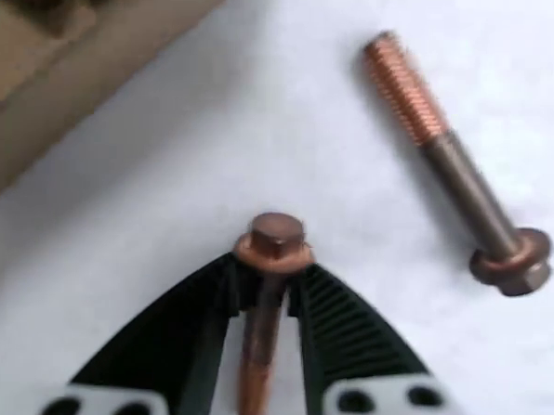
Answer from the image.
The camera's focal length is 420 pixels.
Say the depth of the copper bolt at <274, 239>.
0.109 meters from the camera.
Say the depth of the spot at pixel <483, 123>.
0.108 meters from the camera.
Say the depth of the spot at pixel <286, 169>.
0.112 meters from the camera.
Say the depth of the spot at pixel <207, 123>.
0.109 meters from the camera.
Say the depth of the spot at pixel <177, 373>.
0.084 meters from the camera.
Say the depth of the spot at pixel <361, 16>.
0.100 meters from the camera.
